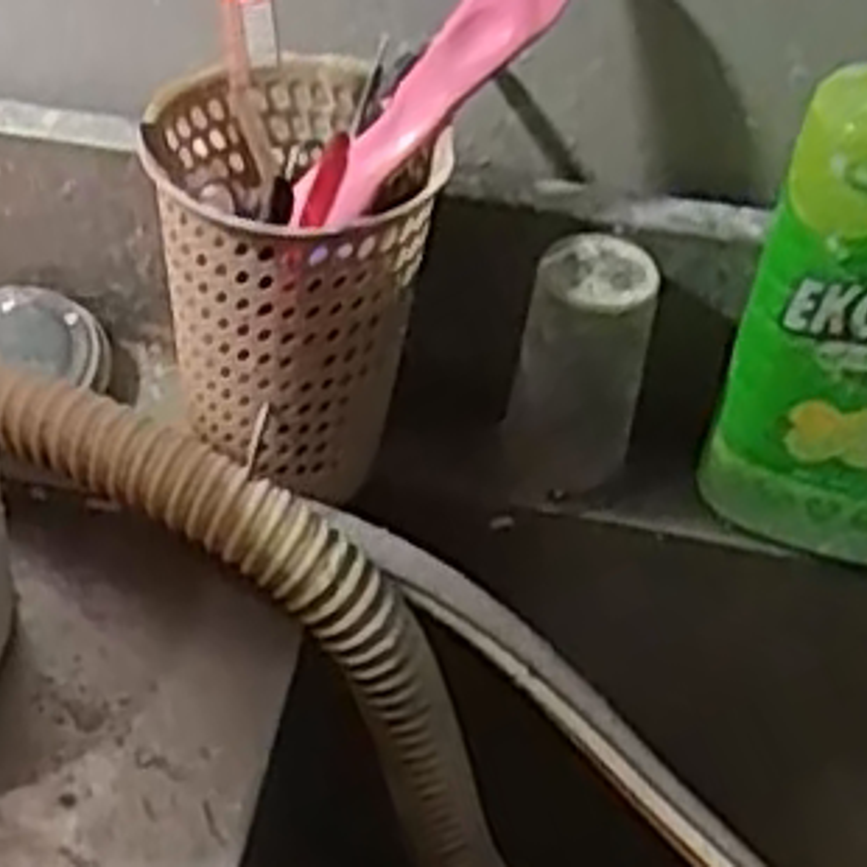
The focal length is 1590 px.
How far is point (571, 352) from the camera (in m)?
0.557
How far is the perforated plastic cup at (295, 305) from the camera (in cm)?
56.9
